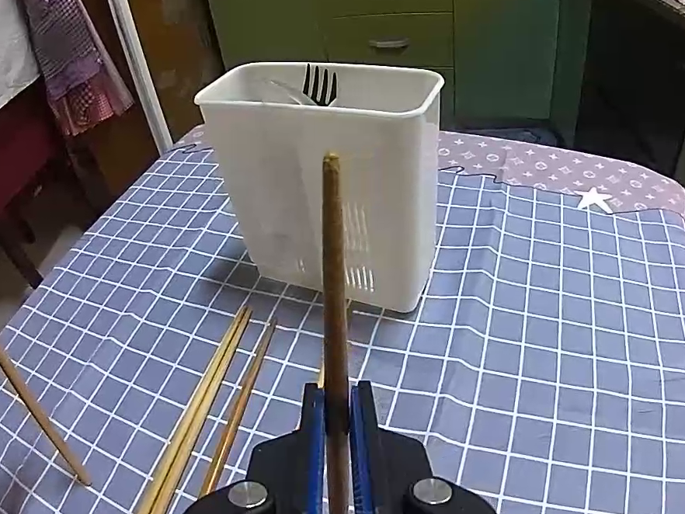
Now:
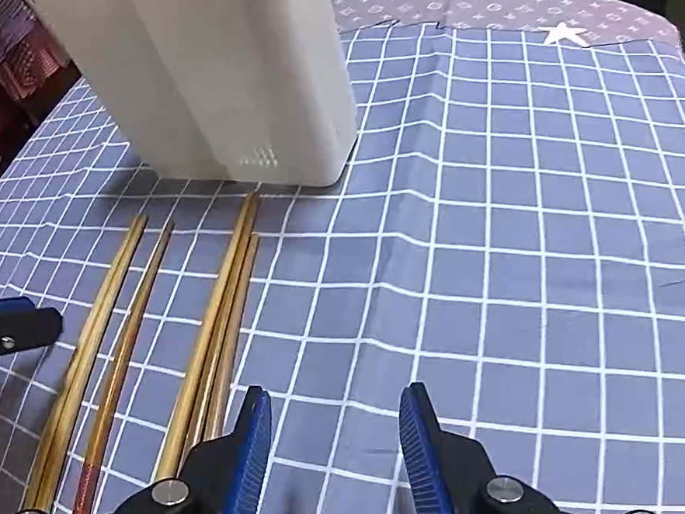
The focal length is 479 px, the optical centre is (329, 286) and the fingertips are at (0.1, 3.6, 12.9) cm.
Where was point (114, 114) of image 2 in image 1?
[241, 219]
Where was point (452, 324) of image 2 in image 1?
[491, 428]
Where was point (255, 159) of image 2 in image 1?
[356, 283]
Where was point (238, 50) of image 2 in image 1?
[370, 205]
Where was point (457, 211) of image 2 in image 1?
[500, 346]
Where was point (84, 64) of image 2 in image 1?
[225, 174]
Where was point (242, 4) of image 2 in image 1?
[387, 180]
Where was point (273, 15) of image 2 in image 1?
[407, 189]
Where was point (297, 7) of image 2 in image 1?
[422, 185]
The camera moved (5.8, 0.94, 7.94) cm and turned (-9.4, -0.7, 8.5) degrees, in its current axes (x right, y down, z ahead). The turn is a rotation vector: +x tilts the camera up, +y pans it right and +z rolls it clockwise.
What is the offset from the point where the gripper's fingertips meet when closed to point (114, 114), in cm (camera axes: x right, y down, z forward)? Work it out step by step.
Same point in image 1: (241, 219)
Lens distortion: too large to triangulate
Estimated depth: about 25.1 cm
Right of the camera: about -12.8 cm
Down from the camera: about -10.2 cm
From the fingertips = (right, down, depth) - fingertips = (-12.8, -10.2, 25.1) - (0.1, 3.6, 12.9) = (-12.9, -13.8, 12.2) cm
If I closed now, would that point be between the fingertips? no
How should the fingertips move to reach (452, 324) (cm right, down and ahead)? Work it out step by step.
Same point in image 1: (491, 428)
Lens distortion: too large to triangulate
Estimated depth: about 19.9 cm
Right of the camera: about 5.2 cm
Down from the camera: about 1.7 cm
From the fingertips = (right, down, depth) - fingertips = (5.2, 1.7, 19.9) - (0.1, 3.6, 12.9) = (5.1, -1.9, 7.0) cm
If I closed now, would that point be between the fingertips? no
